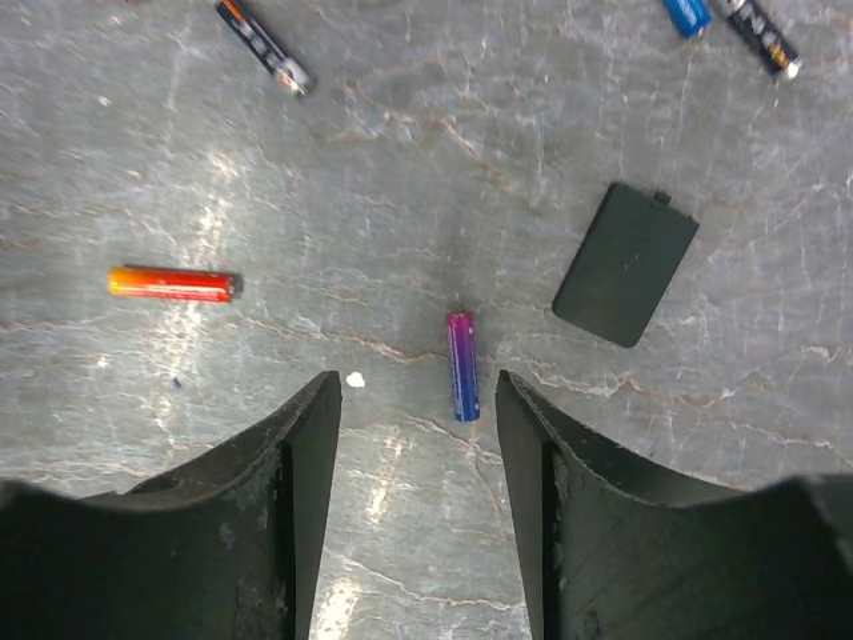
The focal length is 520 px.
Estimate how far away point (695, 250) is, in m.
0.21
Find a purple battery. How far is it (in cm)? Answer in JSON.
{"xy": [463, 367], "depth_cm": 20.1}
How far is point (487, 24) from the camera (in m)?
0.19
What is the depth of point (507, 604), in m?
0.23
